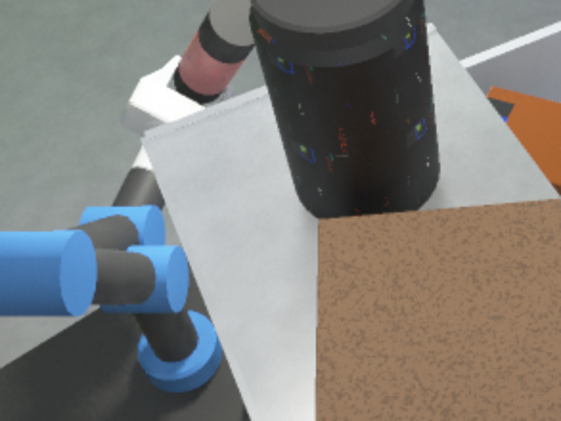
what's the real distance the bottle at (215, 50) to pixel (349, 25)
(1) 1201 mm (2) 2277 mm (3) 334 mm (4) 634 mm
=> (4)
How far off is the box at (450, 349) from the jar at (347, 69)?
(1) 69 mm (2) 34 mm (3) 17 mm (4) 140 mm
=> (4)
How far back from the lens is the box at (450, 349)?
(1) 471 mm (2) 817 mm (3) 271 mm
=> (1)
